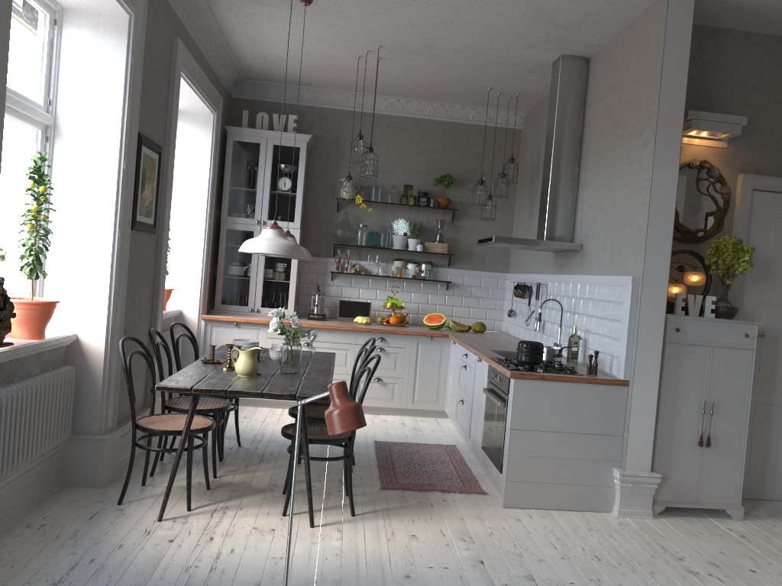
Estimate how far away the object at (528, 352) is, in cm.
446.5
